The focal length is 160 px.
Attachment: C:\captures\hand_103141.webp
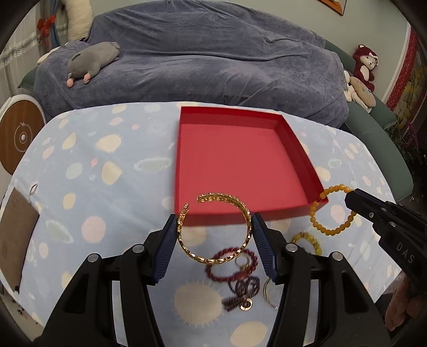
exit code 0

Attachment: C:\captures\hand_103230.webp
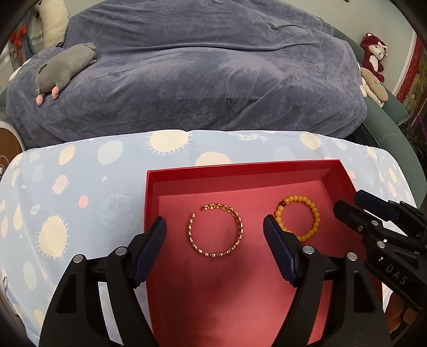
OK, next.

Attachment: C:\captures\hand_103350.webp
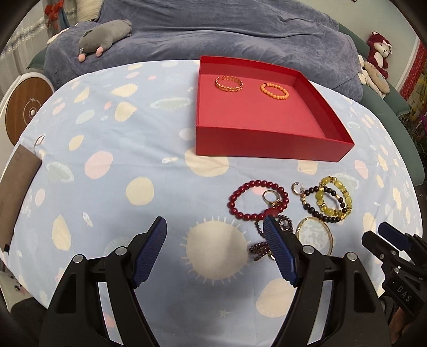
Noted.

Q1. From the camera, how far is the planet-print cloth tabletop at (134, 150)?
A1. 19.9 cm

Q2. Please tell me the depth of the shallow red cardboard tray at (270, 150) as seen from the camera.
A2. 19.5 cm

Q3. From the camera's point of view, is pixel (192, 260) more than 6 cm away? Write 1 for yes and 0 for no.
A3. 1

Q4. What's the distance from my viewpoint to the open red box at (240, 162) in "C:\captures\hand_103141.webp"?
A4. 31.0 cm

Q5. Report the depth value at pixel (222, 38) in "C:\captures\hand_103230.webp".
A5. 69.3 cm

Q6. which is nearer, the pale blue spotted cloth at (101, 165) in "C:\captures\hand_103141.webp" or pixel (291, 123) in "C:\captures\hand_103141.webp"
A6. the pale blue spotted cloth at (101, 165) in "C:\captures\hand_103141.webp"

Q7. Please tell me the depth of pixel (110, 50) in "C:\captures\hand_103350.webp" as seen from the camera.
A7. 59.3 cm

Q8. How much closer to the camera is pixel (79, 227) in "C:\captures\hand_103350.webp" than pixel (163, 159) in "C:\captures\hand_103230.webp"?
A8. 7.7 cm

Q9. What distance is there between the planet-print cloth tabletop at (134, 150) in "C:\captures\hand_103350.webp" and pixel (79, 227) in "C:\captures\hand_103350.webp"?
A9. 12.5 cm

